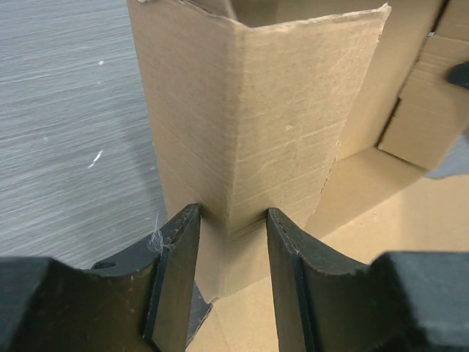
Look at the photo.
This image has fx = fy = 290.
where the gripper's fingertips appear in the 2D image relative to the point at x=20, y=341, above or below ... above
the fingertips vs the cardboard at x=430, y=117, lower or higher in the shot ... lower
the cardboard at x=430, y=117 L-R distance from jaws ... right by 0.191 metres
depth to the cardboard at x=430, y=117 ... 0.274 metres
